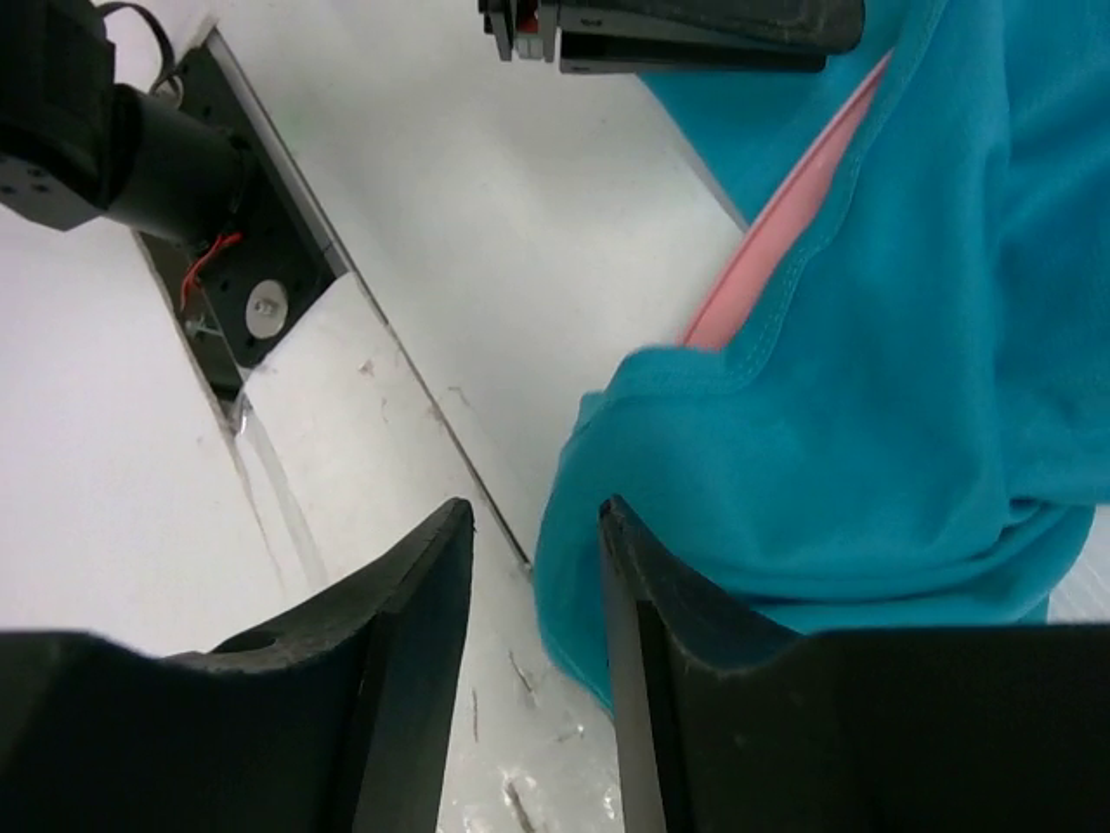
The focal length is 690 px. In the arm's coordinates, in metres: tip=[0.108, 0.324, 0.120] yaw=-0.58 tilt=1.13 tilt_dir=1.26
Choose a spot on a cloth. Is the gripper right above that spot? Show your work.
Cloth: pixel (888, 455)
Spot straight below the gripper: (681, 522)
Offset right in the image: about 0.066 m
Offset up in the image: about 0.016 m
Image right, in the arm's axes = (cos(yaw), sin(yaw)) = (cos(-0.58), sin(-0.58)) = (0.836, -0.548)
Image up, in the arm's axes = (-sin(yaw), cos(yaw)) = (0.548, 0.836)
Move = offset right * image right + offset up * image up = 0.066 * (0.836, -0.548) + 0.016 * (0.548, 0.836) = (0.064, -0.023) m
Goal = tip + move = (0.108, 0.324) + (0.064, -0.023) = (0.172, 0.301) m
Distance to move = sqrt(0.064^2 + (-0.023)^2) = 0.068 m
Lined up (within 0.02 m)? 0.068 >= 0.02, so no
